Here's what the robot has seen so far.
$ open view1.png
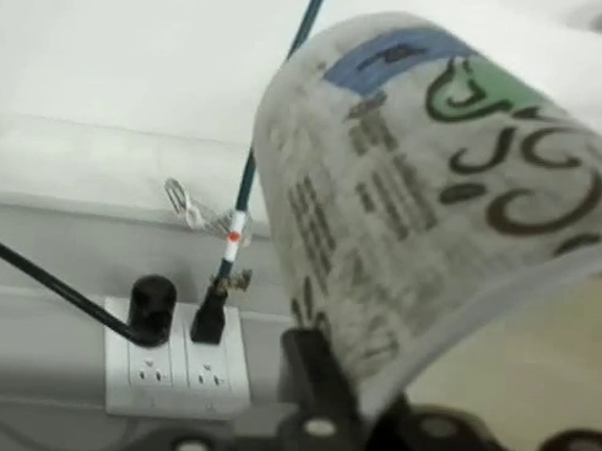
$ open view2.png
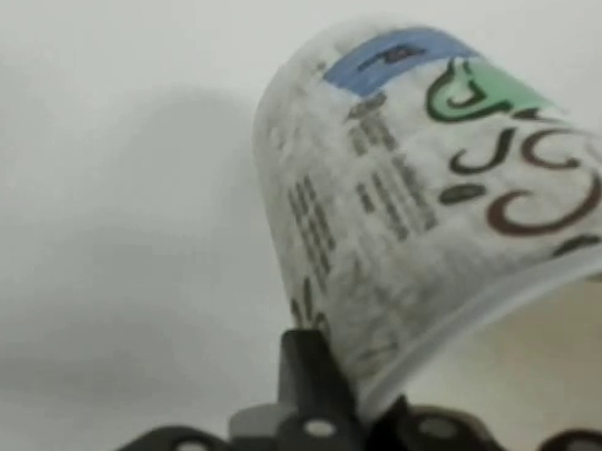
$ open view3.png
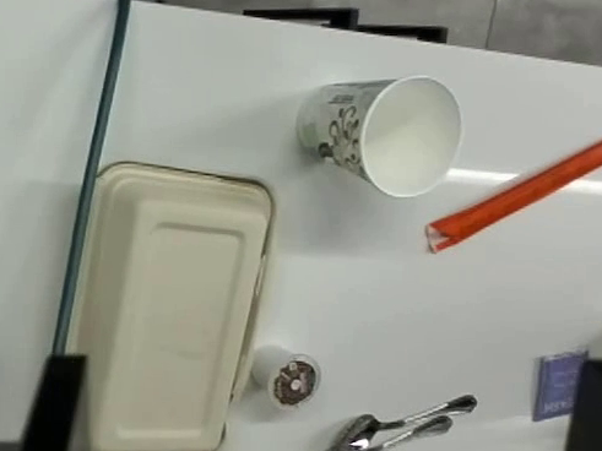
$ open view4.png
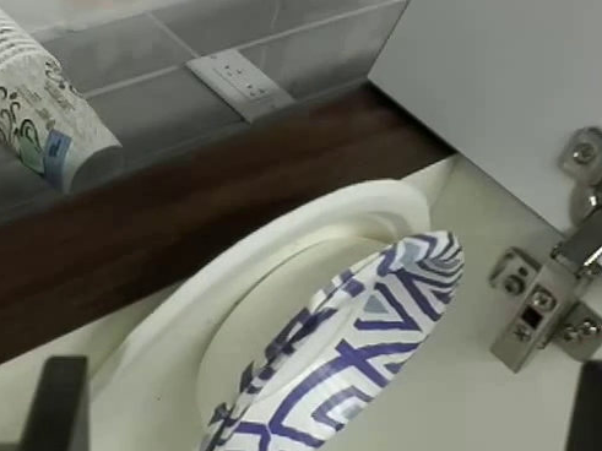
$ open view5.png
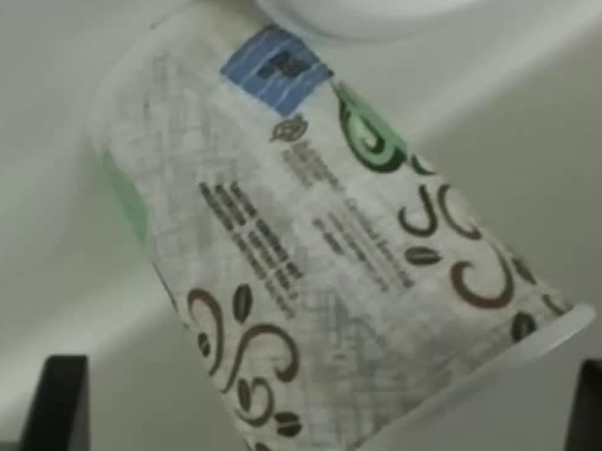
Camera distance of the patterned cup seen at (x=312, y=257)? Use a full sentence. The patterned cup seen at (x=312, y=257) appears at a camera distance of 19.5 centimetres.
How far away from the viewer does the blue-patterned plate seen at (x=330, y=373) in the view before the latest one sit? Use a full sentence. Seen from the camera, the blue-patterned plate seen at (x=330, y=373) in the view before the latest one lies at a depth of 44.1 centimetres.
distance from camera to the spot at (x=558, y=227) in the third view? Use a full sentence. The spot at (x=558, y=227) in the third view lies at roughly 91.5 centimetres from the camera.
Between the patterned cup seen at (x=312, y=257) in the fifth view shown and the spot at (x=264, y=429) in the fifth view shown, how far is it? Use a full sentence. The segment joining the spot at (x=264, y=429) in the fifth view shown and the patterned cup seen at (x=312, y=257) in the fifth view shown has a length of 3.9 centimetres.
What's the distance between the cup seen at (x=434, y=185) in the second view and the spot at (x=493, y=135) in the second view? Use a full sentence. The vector from the cup seen at (x=434, y=185) in the second view to the spot at (x=493, y=135) in the second view has a length of 1.8 centimetres.
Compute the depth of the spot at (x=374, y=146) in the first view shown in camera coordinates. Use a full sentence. From where the picture was taken, the spot at (x=374, y=146) in the first view shown is about 18.8 centimetres away.
